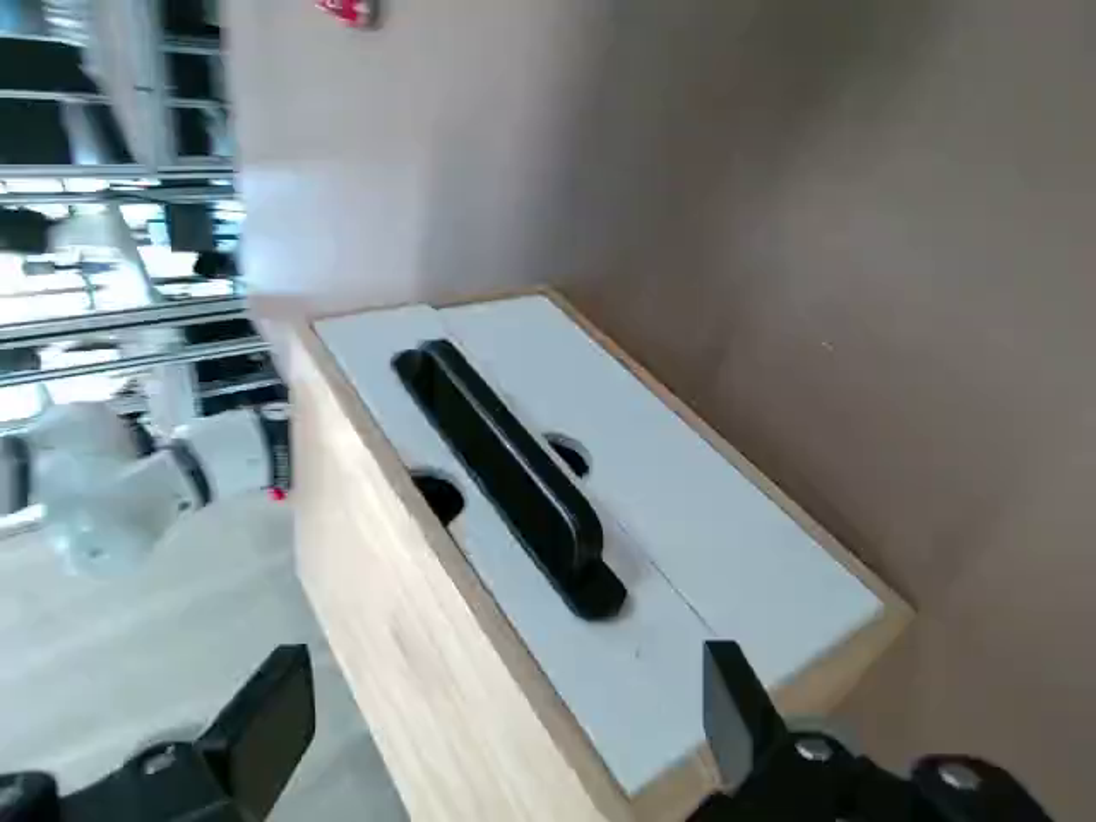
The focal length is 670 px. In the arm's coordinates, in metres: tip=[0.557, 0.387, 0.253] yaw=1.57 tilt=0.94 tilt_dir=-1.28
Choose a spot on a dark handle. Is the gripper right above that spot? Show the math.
Dark handle: pixel (514, 480)
Where the gripper would land: (975, 416)
Gap right in the picture ~ -0.134 m
Gap up in the picture ~ -0.035 m
Picture right, in the arm's axes = (cos(yaw), sin(yaw)) = (cos(1.57), sin(1.57)) = (0.001, 1.000)
Picture up, in the arm's axes = (-sin(yaw), cos(yaw)) = (-1.000, 0.001)
Move = gap right * picture right + gap up * picture up = -0.134 * (0.001, 1.000) + (-0.035) * (-1.000, 0.001) = (0.035, -0.134) m
Goal = tip + move = (0.557, 0.387) + (0.035, -0.134) = (0.592, 0.253) m
Length of the move = sqrt(0.035**2 + (-0.134)**2) = 0.138 m
Lined up (within 0.02 m)? 0.138 >= 0.02, so no
